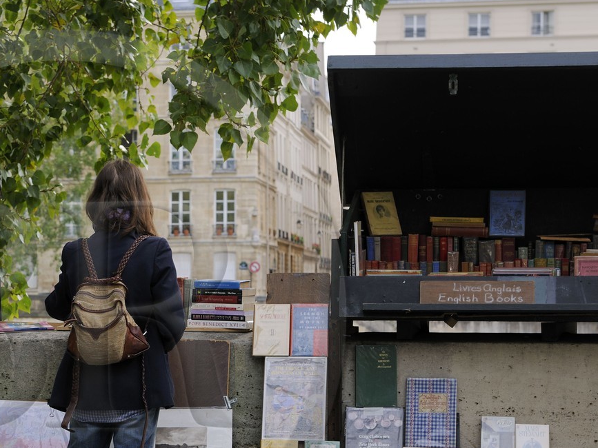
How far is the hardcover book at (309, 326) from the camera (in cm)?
687.1
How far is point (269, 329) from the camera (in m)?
6.870
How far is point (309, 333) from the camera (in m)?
6.860
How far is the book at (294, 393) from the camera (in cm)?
684.0
